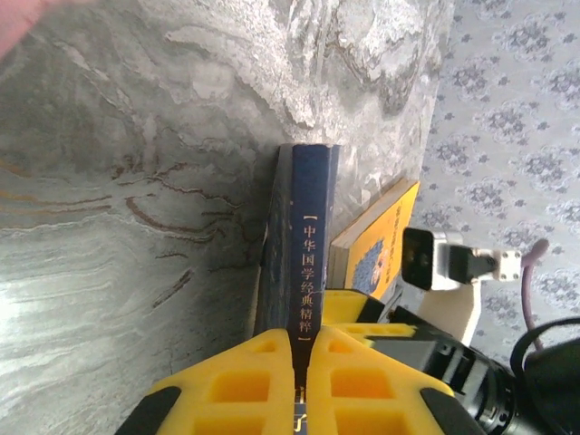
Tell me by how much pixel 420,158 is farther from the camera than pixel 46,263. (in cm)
By about 40.7 cm.

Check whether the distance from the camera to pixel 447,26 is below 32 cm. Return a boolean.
false

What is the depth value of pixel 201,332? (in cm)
I'd say 18.5 cm.

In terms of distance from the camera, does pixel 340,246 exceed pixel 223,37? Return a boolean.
true

